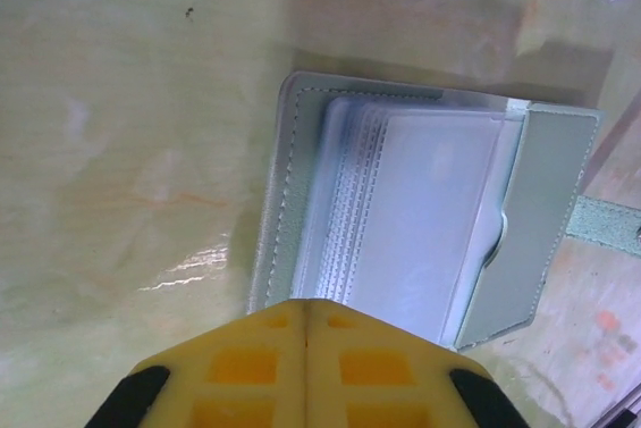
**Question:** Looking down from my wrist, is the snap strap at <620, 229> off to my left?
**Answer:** no

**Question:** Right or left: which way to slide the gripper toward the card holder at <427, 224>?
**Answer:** right

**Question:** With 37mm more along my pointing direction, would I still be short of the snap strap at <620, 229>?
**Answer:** yes

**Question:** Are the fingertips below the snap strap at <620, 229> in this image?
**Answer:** yes

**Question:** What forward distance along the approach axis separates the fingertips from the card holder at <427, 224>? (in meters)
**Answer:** roughly 0.035m

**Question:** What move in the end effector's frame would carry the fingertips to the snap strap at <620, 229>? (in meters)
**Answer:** right by 0.141m, down by 0.054m, forward by 0.092m

